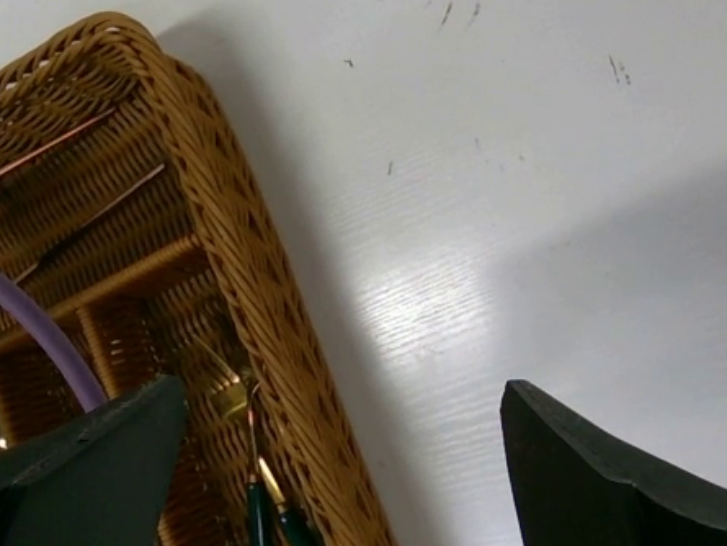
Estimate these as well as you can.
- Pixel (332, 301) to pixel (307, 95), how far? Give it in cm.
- 11.2 cm
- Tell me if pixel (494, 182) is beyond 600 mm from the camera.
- no
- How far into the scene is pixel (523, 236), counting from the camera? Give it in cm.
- 31.7 cm
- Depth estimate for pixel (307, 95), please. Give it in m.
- 0.352 m
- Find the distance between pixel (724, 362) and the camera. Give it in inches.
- 11.3 in
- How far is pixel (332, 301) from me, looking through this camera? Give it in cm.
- 35.3 cm
